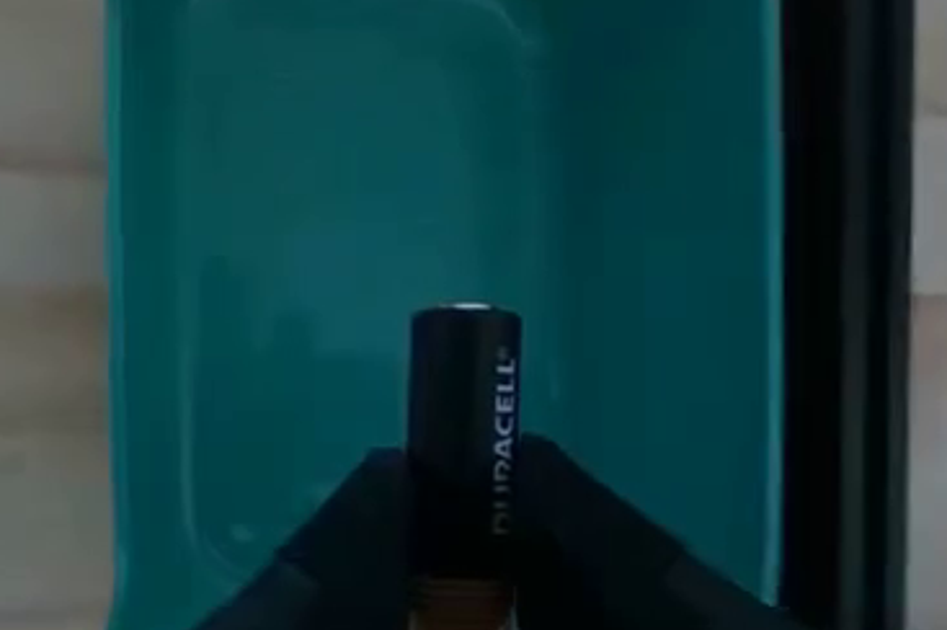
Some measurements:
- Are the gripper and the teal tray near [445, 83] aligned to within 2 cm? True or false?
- False
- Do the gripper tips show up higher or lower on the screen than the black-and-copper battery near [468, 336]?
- Lower
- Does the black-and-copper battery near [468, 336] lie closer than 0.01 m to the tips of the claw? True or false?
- False
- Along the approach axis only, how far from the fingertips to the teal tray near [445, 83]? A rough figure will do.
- 4 in
